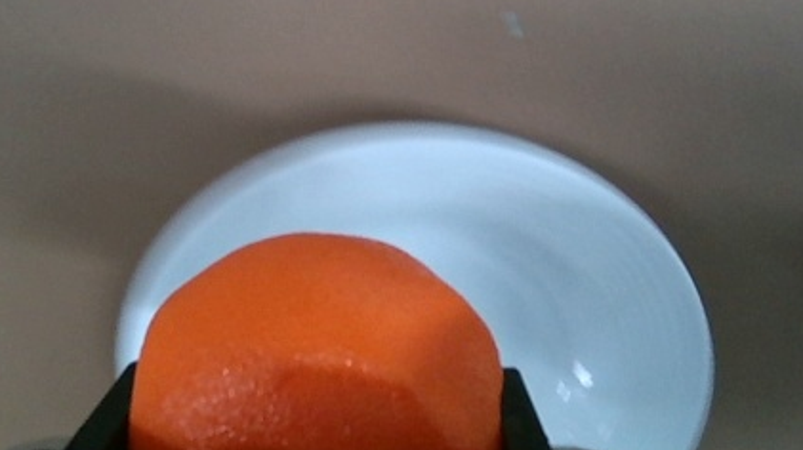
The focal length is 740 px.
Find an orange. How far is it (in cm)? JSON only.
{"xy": [315, 401], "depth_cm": 11.5}
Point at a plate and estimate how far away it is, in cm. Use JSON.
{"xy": [586, 298], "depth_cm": 27.9}
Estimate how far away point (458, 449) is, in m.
0.117
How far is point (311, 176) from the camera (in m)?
0.255
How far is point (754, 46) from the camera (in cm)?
25.5
